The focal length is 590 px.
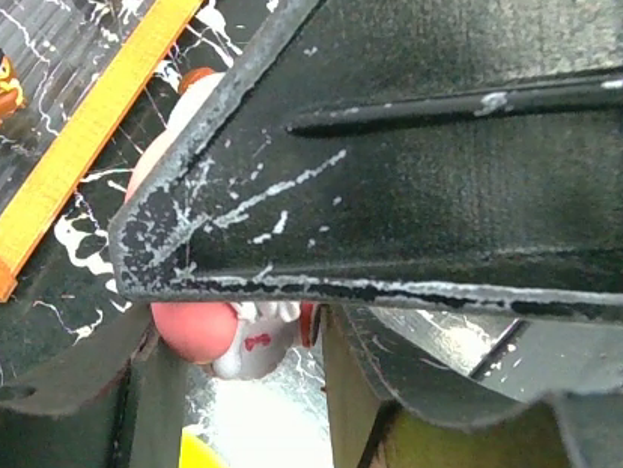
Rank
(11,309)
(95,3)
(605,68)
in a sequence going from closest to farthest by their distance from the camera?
(605,68)
(11,309)
(95,3)

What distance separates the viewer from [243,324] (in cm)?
11.6

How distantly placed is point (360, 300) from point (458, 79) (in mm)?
30

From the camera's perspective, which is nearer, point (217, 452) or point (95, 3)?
point (217, 452)

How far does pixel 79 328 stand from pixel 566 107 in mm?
263

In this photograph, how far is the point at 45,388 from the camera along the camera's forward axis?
0.07 m

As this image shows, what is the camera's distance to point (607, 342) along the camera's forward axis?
35.2 cm

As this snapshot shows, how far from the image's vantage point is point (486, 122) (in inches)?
2.75

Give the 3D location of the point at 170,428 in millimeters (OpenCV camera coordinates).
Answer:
(-23, 32, 97)

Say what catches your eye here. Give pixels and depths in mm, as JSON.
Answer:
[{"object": "toy", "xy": [234, 336], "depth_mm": 114}]

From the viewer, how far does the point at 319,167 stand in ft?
0.25

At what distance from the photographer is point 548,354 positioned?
341 millimetres

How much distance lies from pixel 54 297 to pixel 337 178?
0.25m

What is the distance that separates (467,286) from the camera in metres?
0.07

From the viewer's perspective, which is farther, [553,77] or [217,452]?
[217,452]

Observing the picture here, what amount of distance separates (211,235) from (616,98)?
51 millimetres

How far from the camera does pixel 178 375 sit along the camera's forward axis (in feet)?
0.35

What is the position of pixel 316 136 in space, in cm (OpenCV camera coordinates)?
(0.1, -1.2, 7.3)
